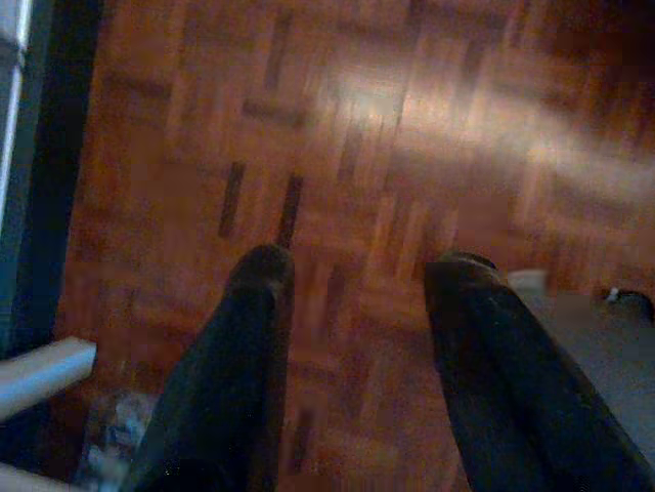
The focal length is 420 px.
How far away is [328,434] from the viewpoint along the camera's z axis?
0.690 meters

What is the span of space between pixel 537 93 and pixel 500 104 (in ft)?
0.171

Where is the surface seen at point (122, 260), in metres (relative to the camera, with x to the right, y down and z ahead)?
(-0.362, 0.030, 0.712)

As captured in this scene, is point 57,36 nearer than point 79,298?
Yes

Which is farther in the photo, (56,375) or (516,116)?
(56,375)

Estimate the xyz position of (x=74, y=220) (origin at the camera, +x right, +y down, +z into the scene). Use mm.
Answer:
(-452, -40, 722)

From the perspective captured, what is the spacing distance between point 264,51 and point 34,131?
0.376m

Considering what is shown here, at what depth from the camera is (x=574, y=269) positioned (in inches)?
23.73

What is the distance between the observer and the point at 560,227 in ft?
1.973

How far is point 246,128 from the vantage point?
25.94 inches

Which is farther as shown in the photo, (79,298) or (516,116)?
(79,298)

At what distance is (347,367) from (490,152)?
398 millimetres

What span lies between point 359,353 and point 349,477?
0.728ft

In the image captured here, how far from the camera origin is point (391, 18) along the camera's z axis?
24.20 inches

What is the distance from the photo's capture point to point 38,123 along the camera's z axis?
0.635 metres

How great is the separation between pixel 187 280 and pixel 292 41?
1.377 feet

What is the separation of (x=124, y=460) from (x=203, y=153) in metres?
0.572

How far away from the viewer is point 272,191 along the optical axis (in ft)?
2.162

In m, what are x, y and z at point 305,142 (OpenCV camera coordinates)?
(-0.041, -0.156, 0.645)

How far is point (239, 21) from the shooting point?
25.70 inches

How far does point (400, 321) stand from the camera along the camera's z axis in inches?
25.50
